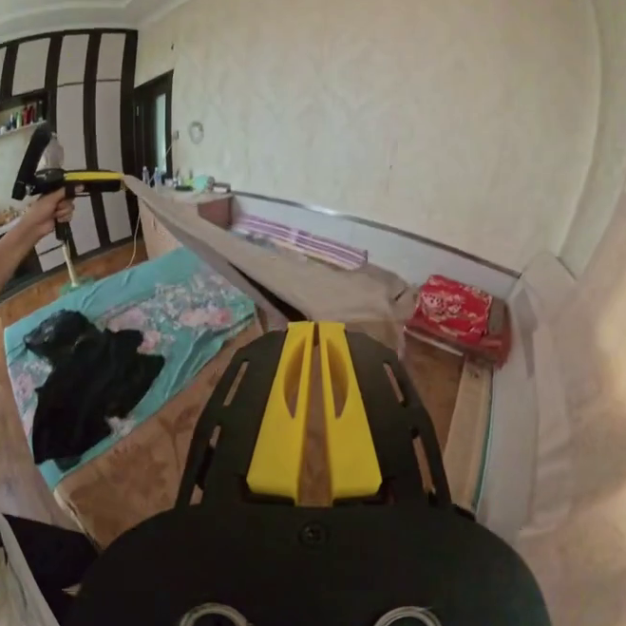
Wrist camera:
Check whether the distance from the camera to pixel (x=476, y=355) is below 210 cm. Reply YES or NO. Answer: YES
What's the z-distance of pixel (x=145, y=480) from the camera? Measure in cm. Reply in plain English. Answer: Pixel (x=145, y=480) appears at a camera distance of 64.2 cm.
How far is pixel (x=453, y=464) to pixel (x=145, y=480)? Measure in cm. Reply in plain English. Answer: Pixel (x=453, y=464) and pixel (x=145, y=480) are 105.8 cm apart.
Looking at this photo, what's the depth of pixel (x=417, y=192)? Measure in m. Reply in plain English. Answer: Pixel (x=417, y=192) lies at roughly 1.614 m from the camera.
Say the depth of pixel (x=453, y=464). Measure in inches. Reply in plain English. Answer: Measured from the camera, pixel (x=453, y=464) is 31.5 in away.
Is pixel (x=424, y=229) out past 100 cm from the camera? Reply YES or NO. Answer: YES
